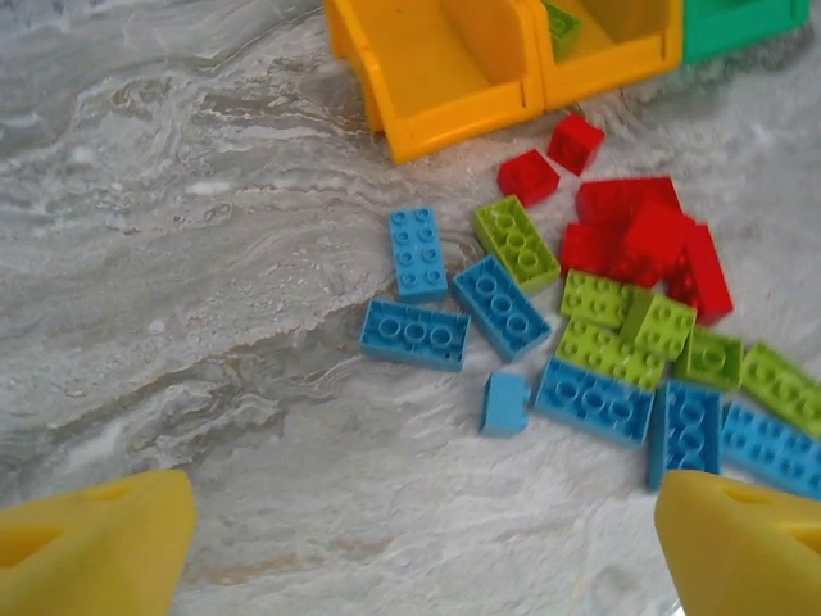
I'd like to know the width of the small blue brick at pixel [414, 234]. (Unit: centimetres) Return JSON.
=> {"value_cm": 3.1}
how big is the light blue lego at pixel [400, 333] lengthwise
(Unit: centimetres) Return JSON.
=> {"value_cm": 6.5}
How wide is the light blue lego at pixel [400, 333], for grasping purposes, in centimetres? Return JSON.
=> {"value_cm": 3.5}
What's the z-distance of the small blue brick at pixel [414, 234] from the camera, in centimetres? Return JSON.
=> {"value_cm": 33.9}
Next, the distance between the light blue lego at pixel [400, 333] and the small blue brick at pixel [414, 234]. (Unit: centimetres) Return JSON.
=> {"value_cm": 7.0}
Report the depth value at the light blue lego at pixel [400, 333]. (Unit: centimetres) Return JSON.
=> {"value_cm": 31.6}
